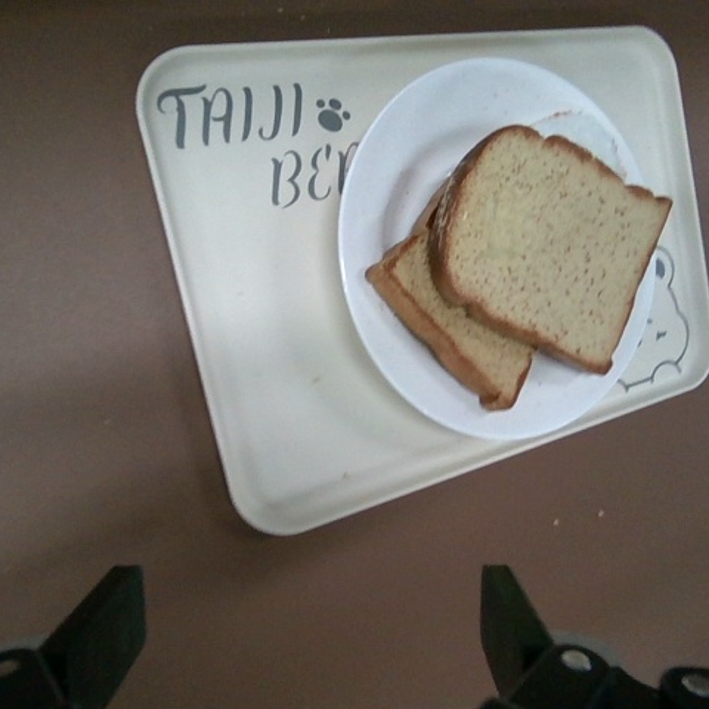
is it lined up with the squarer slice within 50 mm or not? no
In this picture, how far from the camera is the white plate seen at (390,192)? approx. 329 mm
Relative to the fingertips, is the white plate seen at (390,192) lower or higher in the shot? higher
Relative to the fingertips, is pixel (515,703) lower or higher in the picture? lower
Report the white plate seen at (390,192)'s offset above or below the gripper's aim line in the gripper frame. 144 mm up
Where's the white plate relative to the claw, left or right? right
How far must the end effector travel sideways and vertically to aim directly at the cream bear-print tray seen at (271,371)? 35 mm left, then 42 mm up
